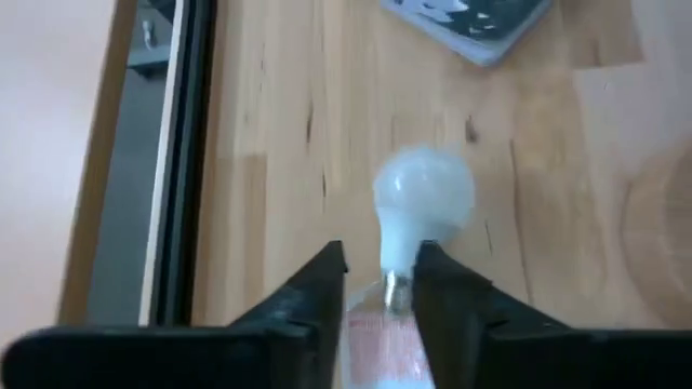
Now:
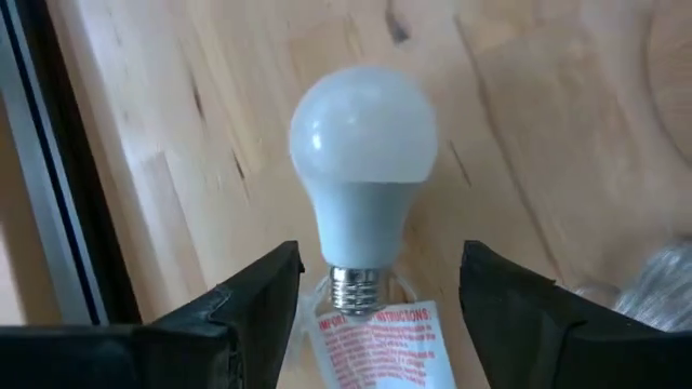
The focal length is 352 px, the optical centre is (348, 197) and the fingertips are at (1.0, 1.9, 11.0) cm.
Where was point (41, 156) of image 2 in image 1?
[174, 128]
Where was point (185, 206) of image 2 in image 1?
[269, 199]
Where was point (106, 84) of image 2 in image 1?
[239, 90]
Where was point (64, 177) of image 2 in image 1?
[186, 149]
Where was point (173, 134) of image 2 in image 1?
[279, 145]
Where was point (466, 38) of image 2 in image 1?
[514, 156]
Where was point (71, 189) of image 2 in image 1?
[188, 158]
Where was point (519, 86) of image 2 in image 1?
[541, 200]
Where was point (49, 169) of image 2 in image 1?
[176, 139]
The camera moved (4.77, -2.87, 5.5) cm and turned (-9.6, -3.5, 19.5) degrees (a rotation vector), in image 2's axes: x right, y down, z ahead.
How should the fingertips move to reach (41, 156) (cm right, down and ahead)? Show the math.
Match in image 1: (174, 128)
Lens distortion: small
Corrected for the turn = (174, 128) rotated by (9.6, 3.5, -19.5) degrees = (172, 128)
Parallax in x = 172 - 41 = 131 px
Pixels from centre = 172 - 348 = -176 px
Depth = (focal length * move right - pixels from centre * move ahead) / parallax = (352 * 4.77 - (-176) * 5.5) / 131 = (1679.04 - (-968)) / 131 = 2647.04 / 131 = 20.2 cm
Right of the camera: about -17.9 cm
Down from the camera: about -2.4 cm
From the fingertips = (right, down, depth) - fingertips = (-17.9, -2.4, 20.2) - (1.0, 1.9, 11.0) = (-18.9, -4.3, 9.2) cm
Between the fingers? no
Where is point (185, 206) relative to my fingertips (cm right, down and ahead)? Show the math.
Match in image 1: (269, 199)
Lens distortion: small
Corrected for the turn = (269, 199) rotated by (9.6, 3.5, -19.5) degrees = (286, 164)
Parallax in x = 286 - 185 = 101 px
Pixels from centre = 286 - 348 = -62 px
Depth = (focal length * move right - pixels from centre * move ahead) / parallax = (352 * 4.77 - (-62) * 5.5) / 101 = (1679.04 - (-341)) / 101 = 2020.04 / 101 = 20.0 cm
Right of the camera = (x - centre x) * depth / focal length = (185 - 348) * 20.0 / 352 = -9.3 cm
Down from the camera = (y - centre y) * depth / focal length = (206 - 197) * 20.0 / 352 = 0.5 cm
From the fingertips = (right, down, depth) - fingertips = (-9.3, 0.5, 20.0) - (1.0, 1.9, 11.0) = (-10.3, -1.4, 9.0) cm
Between the fingers? no
